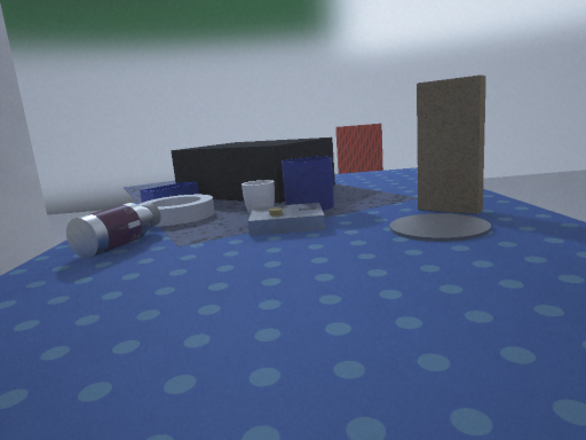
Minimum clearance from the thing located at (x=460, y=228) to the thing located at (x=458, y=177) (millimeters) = 23 mm
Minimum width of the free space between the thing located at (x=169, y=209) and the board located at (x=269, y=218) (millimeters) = 86 mm
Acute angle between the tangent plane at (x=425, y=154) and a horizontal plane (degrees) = 90°
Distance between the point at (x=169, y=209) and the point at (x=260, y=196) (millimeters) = 126 mm
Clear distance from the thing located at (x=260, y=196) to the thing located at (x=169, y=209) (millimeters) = 58 mm
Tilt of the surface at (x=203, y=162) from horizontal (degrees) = 90°
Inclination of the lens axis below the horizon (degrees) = 13°
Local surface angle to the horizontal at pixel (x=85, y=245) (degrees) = 90°
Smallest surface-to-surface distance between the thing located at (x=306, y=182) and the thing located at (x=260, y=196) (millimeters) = 18 mm
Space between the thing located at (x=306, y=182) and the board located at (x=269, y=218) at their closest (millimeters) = 26 mm
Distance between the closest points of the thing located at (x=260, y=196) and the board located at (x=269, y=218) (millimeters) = 13 mm
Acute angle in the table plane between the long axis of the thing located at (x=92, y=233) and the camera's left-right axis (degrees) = 68°
